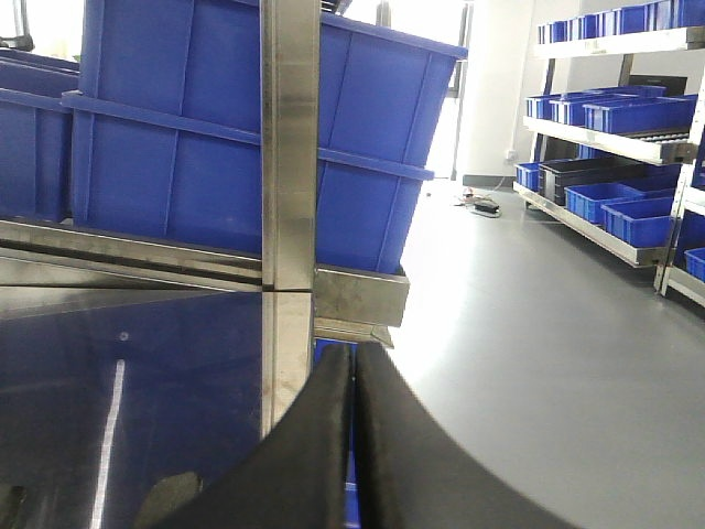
Find out if point (686, 419) is farther than 40 inches from the camera yes
From this vantage point, how far off is point (324, 92)? Tell me briefly. Its depth is about 27.2 inches.
Please verify whether the lens is less than 70 inches from point (245, 184). yes
Distance, point (559, 474) to point (686, 419)? Tell me briefly. It's about 25.3 inches.
Is it more than 6 inches from the camera to point (290, 465)? no
